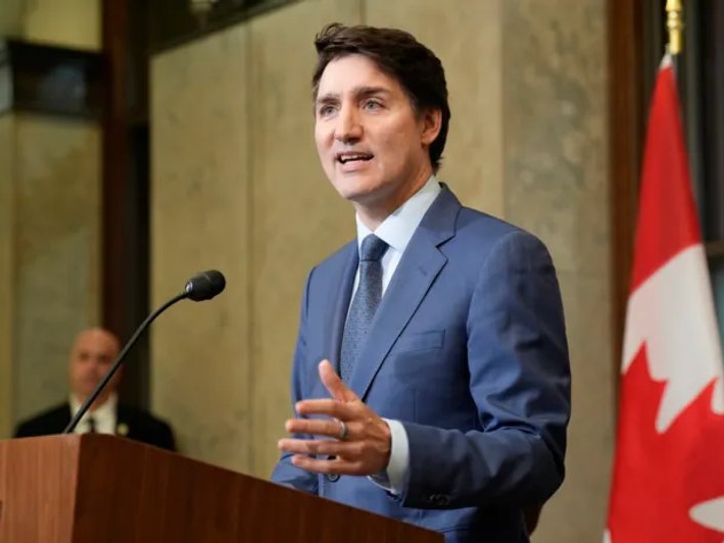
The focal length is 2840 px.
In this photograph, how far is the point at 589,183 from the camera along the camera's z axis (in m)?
10.2

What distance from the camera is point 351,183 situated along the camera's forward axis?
542 centimetres

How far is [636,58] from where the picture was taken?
10.3 metres

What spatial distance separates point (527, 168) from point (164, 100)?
4054mm

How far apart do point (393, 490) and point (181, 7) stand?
30.9 feet

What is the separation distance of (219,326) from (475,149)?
118 inches

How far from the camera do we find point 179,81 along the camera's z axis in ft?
44.5

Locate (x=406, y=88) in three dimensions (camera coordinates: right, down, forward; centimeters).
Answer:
(9, -36, 553)

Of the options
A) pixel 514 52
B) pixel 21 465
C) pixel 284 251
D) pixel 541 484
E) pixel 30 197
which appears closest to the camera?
pixel 21 465

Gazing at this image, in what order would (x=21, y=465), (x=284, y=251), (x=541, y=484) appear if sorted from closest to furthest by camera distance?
(x=21, y=465)
(x=541, y=484)
(x=284, y=251)

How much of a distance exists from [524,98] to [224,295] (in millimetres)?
3017

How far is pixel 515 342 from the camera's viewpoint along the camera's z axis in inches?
196

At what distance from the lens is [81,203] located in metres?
15.1

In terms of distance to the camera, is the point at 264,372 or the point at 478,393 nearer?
the point at 478,393

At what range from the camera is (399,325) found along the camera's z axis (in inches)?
205

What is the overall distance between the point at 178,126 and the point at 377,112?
8.11m

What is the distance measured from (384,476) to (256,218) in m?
8.16

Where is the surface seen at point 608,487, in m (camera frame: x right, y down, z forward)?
(0.87, 0.76, 10.00)

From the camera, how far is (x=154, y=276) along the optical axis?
1357 centimetres

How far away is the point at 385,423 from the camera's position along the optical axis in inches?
172

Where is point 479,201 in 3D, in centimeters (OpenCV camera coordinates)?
(42, -25, 1005)

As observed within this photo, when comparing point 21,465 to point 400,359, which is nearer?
point 21,465

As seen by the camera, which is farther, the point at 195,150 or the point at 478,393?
the point at 195,150
